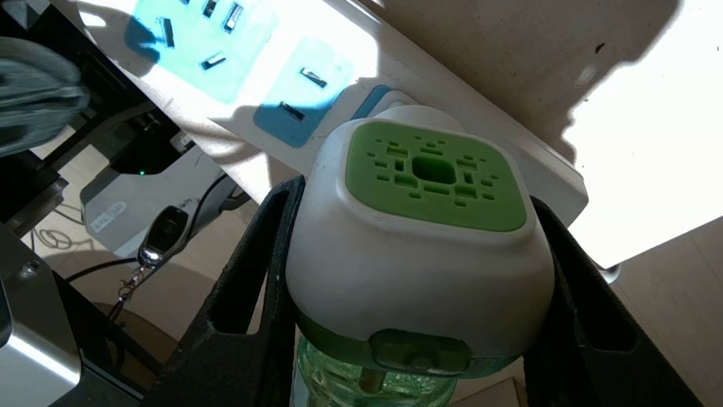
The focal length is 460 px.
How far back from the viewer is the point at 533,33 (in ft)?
0.512

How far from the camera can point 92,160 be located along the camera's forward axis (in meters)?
1.036

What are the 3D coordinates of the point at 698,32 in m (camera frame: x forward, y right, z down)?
(0.148, 0.109, -0.055)

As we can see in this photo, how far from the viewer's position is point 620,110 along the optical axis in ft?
0.540

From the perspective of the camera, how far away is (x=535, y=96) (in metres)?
0.169

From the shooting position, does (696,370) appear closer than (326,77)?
No

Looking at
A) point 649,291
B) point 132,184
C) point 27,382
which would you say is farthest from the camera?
point 649,291

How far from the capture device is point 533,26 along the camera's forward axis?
155mm

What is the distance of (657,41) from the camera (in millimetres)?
150

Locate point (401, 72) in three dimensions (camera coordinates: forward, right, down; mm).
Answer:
(157, 14, -44)

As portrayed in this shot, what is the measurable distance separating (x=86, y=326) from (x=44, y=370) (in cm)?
3.8

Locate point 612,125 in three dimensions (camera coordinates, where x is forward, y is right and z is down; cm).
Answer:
(16.8, 9.2, -2.9)

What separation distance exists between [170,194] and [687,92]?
2.638 ft

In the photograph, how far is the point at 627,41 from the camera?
15.2cm

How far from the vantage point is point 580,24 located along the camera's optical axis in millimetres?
152

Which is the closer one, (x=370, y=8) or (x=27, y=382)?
(x=370, y=8)

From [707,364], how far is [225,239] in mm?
1339

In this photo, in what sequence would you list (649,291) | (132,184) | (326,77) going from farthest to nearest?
(649,291) > (132,184) > (326,77)

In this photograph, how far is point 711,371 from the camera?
1.223 m

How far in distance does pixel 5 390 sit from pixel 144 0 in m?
0.302

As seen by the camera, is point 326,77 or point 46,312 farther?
point 46,312

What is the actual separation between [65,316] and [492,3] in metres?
0.340

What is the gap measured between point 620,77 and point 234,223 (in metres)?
1.091
